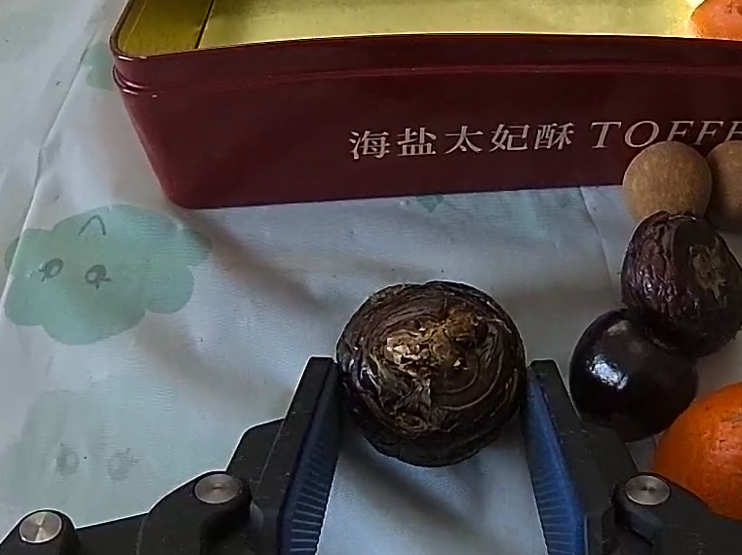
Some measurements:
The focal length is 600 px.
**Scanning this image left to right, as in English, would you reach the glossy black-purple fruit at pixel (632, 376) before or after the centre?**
After.

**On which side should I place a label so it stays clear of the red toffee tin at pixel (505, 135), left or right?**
Left.

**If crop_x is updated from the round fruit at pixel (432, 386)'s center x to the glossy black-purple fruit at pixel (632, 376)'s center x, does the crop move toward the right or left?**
Right.

